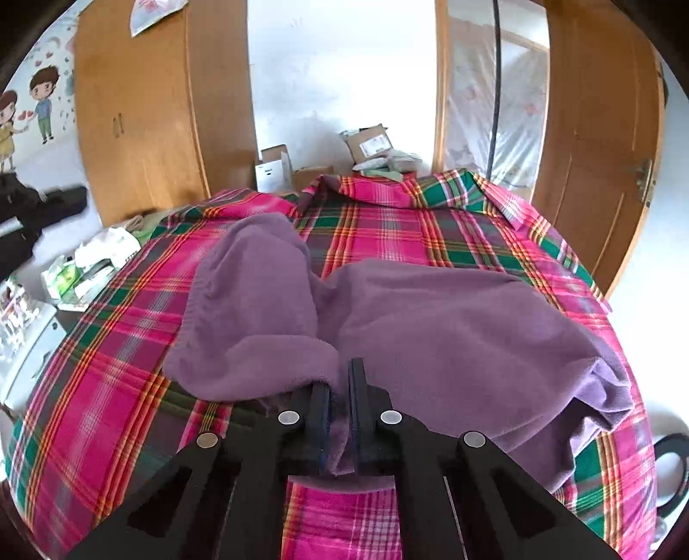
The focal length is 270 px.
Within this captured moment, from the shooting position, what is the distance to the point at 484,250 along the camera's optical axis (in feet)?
1.12

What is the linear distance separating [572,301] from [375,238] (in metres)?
0.29

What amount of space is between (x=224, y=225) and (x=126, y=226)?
2.069 feet

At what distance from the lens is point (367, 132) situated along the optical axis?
1.09 meters

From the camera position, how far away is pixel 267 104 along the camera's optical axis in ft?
3.61

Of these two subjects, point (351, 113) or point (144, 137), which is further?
point (351, 113)

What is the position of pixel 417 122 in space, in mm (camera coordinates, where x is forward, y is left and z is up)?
(1104, -378, 879)

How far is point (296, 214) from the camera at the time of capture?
1.402 ft

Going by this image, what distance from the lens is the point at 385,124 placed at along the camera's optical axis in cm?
113.6

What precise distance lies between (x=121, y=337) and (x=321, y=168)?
1.12 m

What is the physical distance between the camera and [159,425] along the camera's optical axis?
0.536ft

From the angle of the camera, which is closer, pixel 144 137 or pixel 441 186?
pixel 441 186

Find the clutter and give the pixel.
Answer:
(86, 267)

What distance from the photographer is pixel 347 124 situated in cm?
115.8

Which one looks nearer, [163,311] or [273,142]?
[163,311]

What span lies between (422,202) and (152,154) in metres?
1.05

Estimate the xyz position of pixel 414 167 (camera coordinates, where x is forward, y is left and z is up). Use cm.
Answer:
(108.7, -32.5, 59.0)

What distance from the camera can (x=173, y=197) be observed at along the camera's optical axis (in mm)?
886
